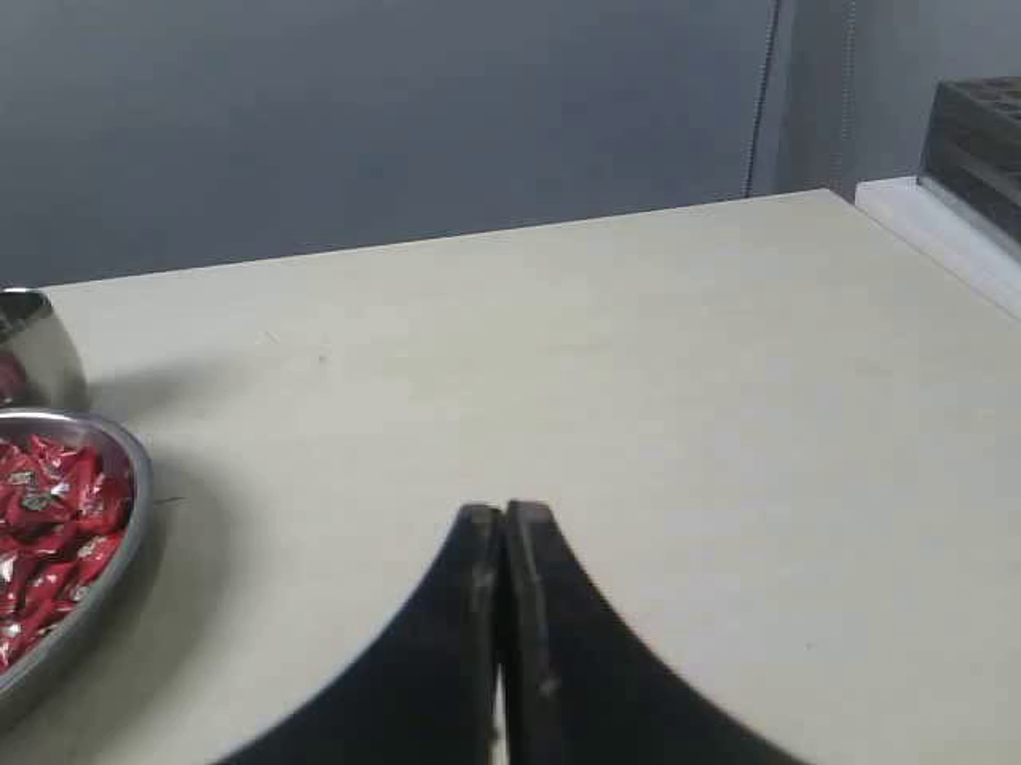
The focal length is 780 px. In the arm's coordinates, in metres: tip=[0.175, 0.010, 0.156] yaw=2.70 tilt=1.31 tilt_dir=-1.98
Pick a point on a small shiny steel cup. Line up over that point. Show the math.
Small shiny steel cup: at (42, 343)
Where the gripper would land: below the image
Error right in the image ≈ -0.279 m
Error up in the image ≈ 0.290 m
Image right, in the arm's axes = (cos(yaw), sin(yaw)) = (cos(2.70), sin(2.70)) = (-0.904, 0.427)
Image up, in the arm's axes = (-sin(yaw), cos(yaw)) = (-0.427, -0.904)
Move = error right × image right + error up × image up = -0.279 × (-0.904, 0.427) + 0.290 × (-0.427, -0.904) = (0.128, -0.381) m
Target = tip + move = (0.175, 0.010) + (0.128, -0.381) = (0.303, -0.371) m
Length of the move = √(0.128² + (-0.381)²) = 0.402 m
Lined up to begin with (within 0.02 m)? 0.402 ≥ 0.02, so no
